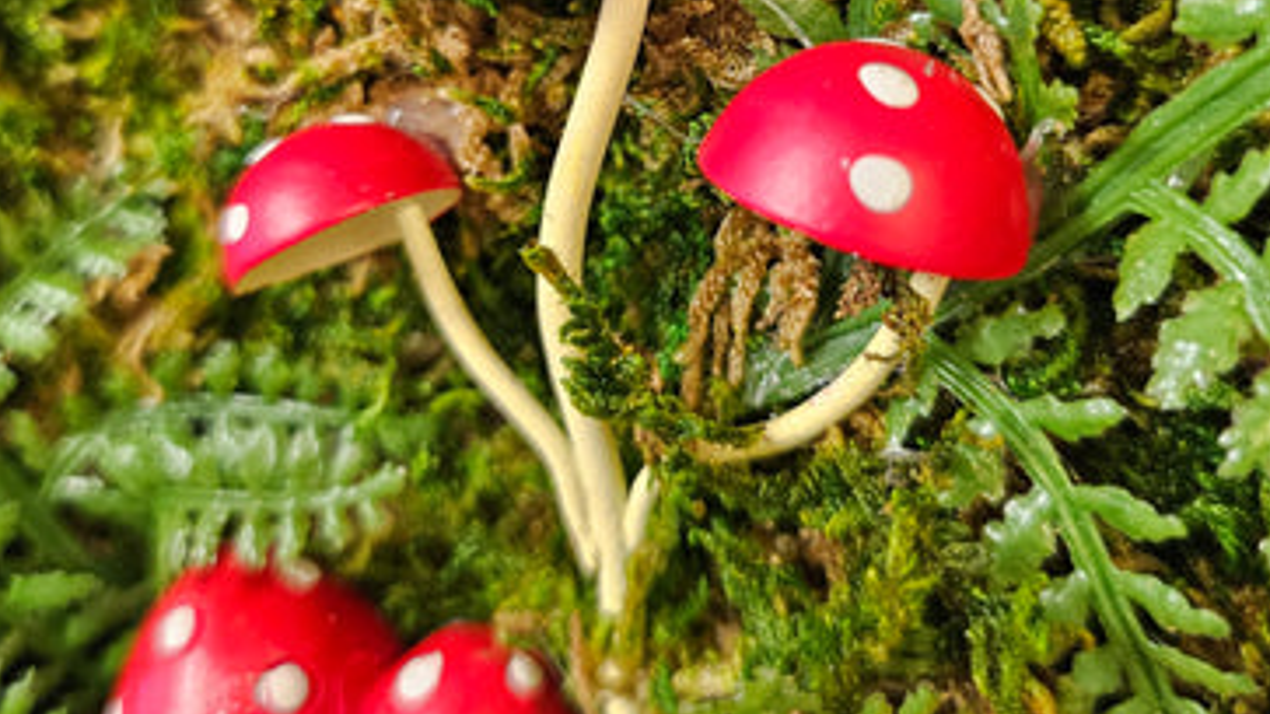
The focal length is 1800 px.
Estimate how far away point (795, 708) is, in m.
0.149
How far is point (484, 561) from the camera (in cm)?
16.8
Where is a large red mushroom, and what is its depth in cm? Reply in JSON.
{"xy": [872, 183], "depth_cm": 12.3}
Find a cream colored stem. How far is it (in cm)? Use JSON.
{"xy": [579, 211], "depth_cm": 15.8}
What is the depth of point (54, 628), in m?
0.166
